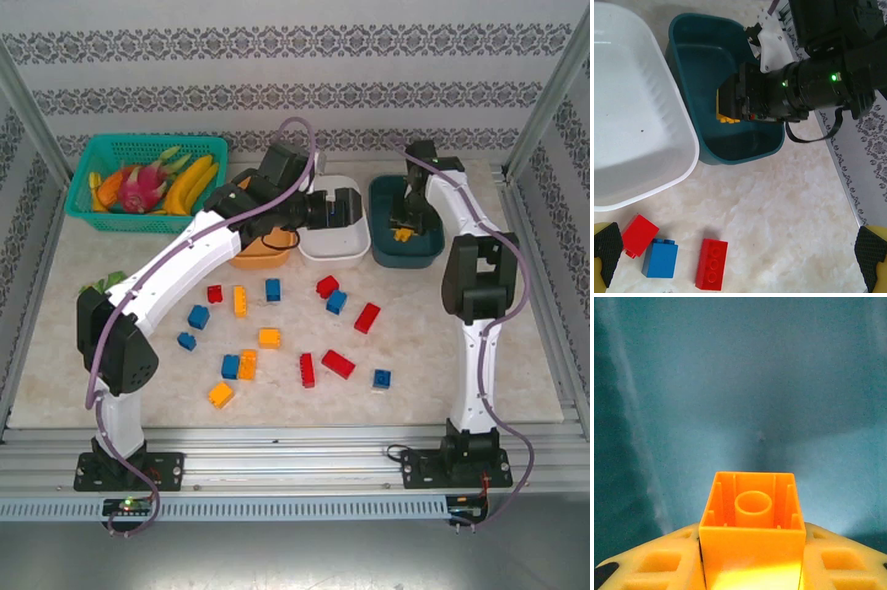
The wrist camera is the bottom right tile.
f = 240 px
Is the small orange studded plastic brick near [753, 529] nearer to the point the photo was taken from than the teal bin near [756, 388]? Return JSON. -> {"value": true}
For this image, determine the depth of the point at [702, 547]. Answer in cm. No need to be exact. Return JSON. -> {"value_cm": 7}
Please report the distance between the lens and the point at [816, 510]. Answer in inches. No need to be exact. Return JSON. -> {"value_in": 5}
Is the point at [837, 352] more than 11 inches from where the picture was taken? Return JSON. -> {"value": false}
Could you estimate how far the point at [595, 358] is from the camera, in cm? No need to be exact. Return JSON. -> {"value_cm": 12}
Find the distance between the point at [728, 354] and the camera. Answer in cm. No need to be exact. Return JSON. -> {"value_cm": 12}
